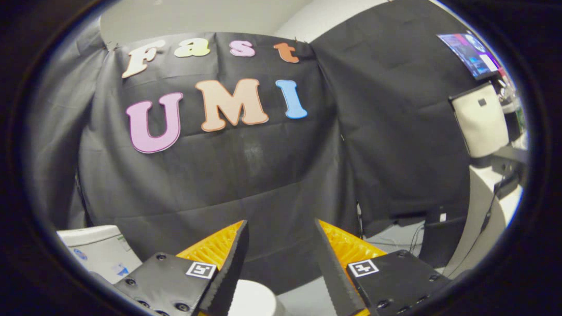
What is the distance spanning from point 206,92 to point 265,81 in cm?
35.5

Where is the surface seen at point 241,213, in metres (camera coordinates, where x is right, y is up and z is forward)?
(-0.172, -0.279, 0.693)

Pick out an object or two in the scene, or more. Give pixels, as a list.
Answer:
- tank [97, 253]
- toilet lid [253, 307]

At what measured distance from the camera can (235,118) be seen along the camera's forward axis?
74.9 centimetres

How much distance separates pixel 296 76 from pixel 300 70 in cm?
10.4

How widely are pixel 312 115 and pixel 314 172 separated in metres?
0.390

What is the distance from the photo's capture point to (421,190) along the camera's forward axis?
68.7cm

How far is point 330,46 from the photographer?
1.047 m

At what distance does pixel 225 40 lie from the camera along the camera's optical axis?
81.8 cm

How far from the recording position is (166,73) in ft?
2.038

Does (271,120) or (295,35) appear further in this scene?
(295,35)

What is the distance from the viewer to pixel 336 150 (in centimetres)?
98.3

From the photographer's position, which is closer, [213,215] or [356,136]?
[213,215]

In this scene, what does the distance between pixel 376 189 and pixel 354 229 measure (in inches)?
12.55

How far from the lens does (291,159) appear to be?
85.5 cm

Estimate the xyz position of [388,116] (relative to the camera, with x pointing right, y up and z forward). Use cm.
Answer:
(62.2, 27.5, 82.0)

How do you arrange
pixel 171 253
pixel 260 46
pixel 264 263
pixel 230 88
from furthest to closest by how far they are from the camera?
pixel 260 46
pixel 230 88
pixel 264 263
pixel 171 253

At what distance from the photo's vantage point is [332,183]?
2.992 feet
